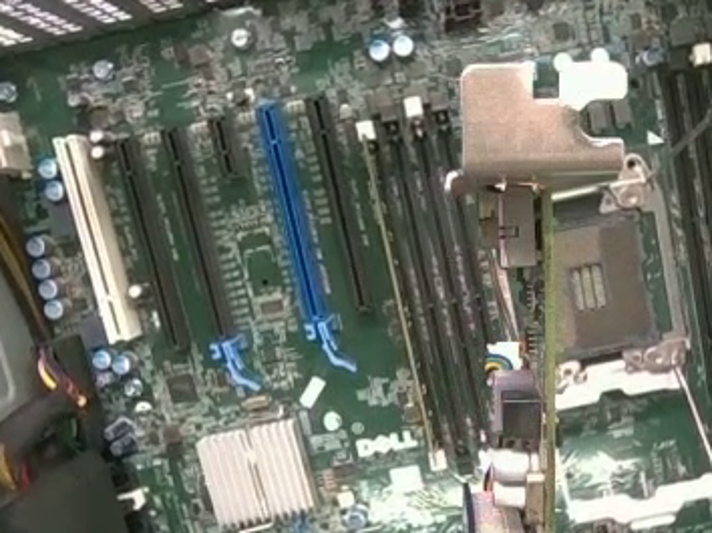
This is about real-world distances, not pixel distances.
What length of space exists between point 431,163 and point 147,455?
0.585 feet

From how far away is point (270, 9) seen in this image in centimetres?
33.9

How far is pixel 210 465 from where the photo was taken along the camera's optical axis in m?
0.348

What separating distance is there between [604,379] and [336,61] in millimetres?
173

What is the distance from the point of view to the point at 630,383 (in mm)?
321

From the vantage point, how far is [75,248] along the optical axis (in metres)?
0.354

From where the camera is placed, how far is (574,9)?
1.058 ft

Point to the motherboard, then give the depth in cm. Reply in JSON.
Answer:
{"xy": [262, 272], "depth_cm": 34.6}

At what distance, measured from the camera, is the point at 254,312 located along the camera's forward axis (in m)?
0.348

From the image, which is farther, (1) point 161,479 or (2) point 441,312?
(1) point 161,479

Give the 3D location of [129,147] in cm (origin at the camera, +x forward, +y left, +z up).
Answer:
(34.2, 9.1, 4.7)

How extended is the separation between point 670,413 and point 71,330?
0.862 ft

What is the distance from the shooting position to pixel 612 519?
28.7 centimetres

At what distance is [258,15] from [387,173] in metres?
0.083

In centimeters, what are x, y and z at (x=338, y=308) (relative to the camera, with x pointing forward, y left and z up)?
(34.2, 0.6, -1.8)

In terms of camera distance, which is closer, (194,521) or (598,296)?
(598,296)

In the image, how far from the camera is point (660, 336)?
32.5 cm

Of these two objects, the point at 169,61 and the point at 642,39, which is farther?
the point at 169,61
